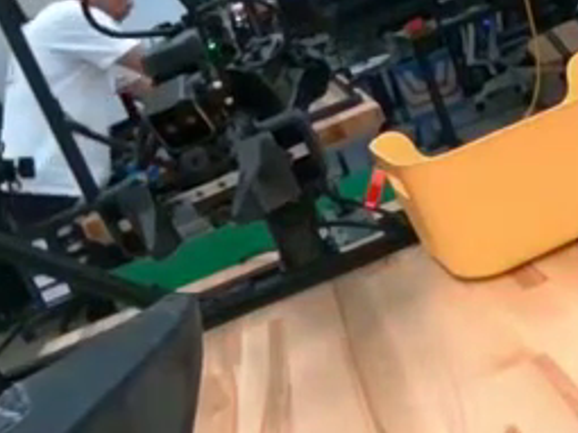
between point (343, 422) and point (277, 100) which is further from camera Point (277, 100)
Camera-to-point (461, 48) range? Round it. 4.60 m
How far away from the viewer does point (196, 71) sit? Round it. 0.63 m
